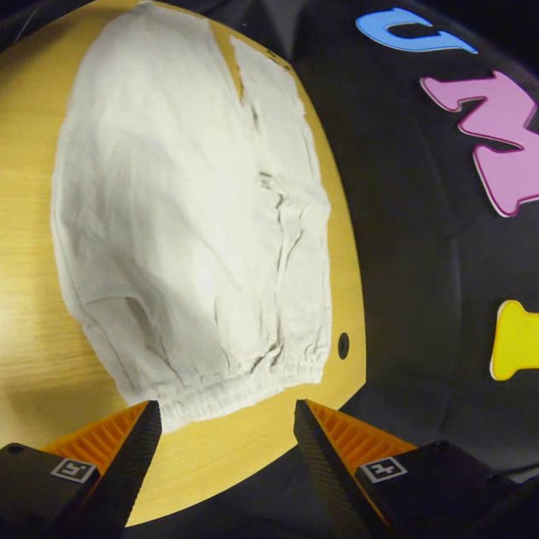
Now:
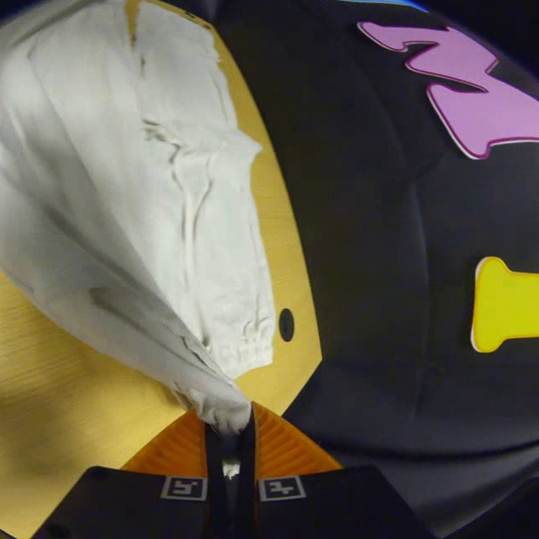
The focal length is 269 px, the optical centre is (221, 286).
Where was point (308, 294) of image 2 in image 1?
[362, 324]
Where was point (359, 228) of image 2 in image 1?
[408, 271]
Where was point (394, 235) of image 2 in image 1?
[436, 279]
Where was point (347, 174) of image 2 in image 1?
[402, 224]
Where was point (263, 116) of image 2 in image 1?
[334, 164]
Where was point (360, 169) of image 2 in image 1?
[413, 220]
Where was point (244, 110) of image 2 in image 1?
[319, 159]
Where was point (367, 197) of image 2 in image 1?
[417, 245]
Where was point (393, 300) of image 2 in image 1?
[430, 336]
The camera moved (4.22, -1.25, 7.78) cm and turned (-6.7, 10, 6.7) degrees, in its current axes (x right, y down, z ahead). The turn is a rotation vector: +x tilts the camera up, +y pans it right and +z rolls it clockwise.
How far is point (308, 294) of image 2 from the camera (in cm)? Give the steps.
Match in image 1: (362, 324)
Lens distortion: too large to triangulate
Depth by eye ≈ 49.8 cm
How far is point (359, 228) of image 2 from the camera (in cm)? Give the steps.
Match in image 1: (408, 271)
Lens distortion: too large to triangulate
Depth by eye ≈ 40.1 cm
